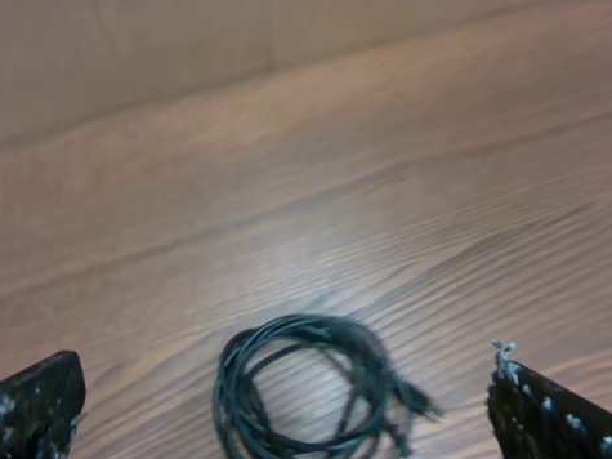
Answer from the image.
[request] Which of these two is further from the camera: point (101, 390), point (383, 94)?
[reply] Point (383, 94)
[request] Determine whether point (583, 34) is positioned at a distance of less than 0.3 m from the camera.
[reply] No
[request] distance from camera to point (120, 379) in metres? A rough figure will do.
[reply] 0.34 m
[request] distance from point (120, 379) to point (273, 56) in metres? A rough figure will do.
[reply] 0.35 m
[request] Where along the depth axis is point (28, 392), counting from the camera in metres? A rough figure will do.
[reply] 0.07 m
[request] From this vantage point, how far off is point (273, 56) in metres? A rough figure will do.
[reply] 0.45 m
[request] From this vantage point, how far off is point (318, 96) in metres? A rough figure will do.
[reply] 0.46 m
